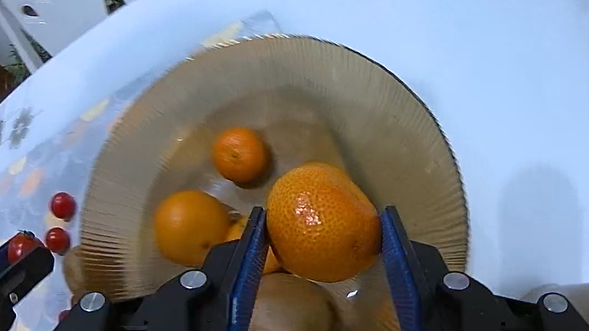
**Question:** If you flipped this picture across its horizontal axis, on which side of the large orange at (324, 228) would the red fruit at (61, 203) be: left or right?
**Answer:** Left

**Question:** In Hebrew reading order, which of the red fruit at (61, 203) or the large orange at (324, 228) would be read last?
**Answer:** The red fruit

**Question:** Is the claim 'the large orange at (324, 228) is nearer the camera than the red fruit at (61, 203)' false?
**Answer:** No

